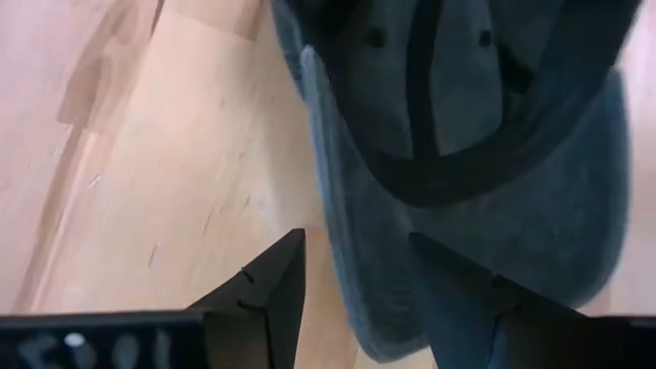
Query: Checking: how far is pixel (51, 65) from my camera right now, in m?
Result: 0.136 meters
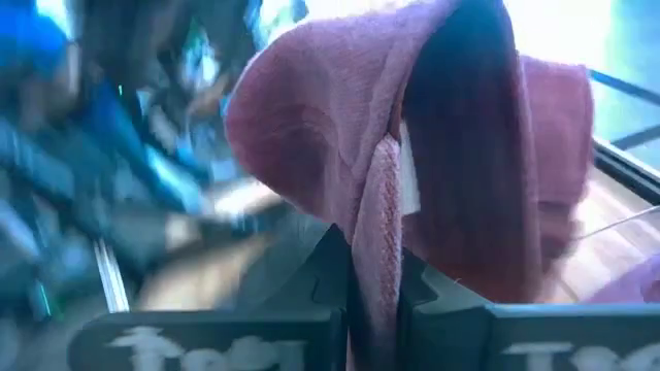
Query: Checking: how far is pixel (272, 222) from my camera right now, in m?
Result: 0.594 meters
